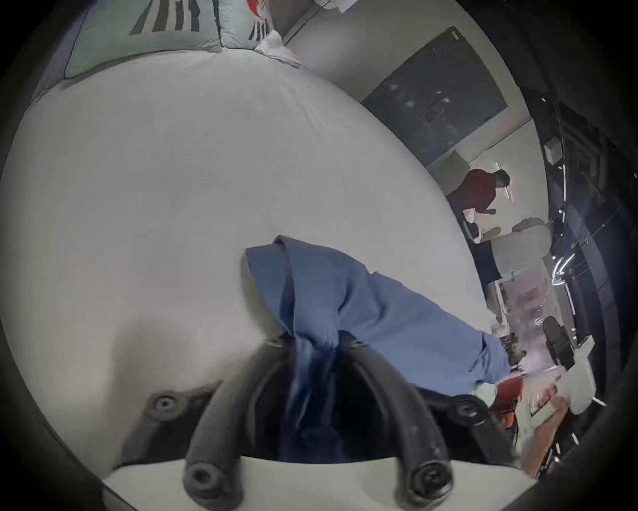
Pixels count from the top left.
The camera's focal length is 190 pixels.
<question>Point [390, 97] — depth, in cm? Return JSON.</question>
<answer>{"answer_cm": 177.7}</answer>
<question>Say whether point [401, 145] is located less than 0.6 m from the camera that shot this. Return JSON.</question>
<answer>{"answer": false}</answer>
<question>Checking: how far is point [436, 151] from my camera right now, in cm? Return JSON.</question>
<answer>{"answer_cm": 225.6}</answer>
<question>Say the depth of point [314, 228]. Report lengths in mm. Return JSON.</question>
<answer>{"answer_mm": 155}</answer>
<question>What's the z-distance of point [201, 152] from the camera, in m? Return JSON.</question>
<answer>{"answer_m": 0.115}</answer>
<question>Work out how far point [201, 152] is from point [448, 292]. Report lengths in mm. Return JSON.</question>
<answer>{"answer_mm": 422}</answer>
